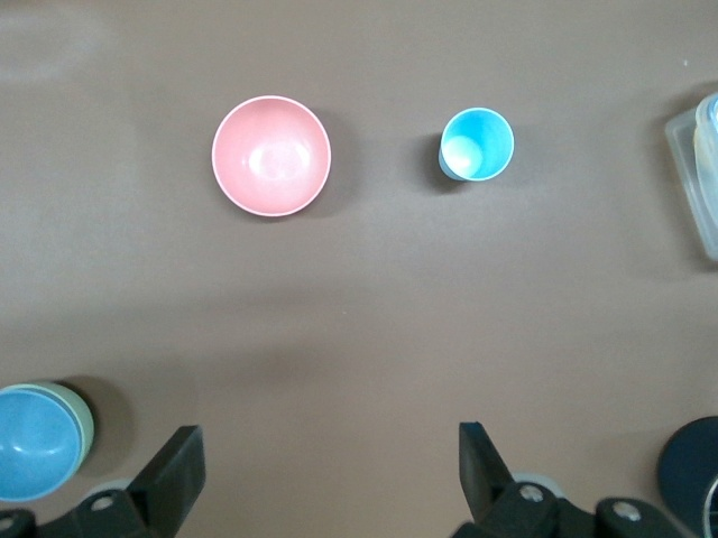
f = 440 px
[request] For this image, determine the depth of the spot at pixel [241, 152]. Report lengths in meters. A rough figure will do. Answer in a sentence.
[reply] Measured from the camera, the spot at pixel [241, 152] is 0.52 m away.
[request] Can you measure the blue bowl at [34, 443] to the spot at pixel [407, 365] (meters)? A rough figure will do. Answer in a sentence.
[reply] The distance separating the blue bowl at [34, 443] and the spot at pixel [407, 365] is roughly 0.49 m.
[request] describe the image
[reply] A top-down view of a grey-brown surface with a pink bowl, a light blue cup, stacked blue and green bowls, a clear plastic container and a dark round object at the edges, plus black gripper fingers at the bottom.
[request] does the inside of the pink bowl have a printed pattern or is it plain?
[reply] It's plain pink with just a shiny light reflection.
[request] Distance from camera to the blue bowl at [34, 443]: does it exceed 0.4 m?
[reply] Yes.
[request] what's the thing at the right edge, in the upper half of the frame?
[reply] It's a clear plastic container, partly cut off by the frame.
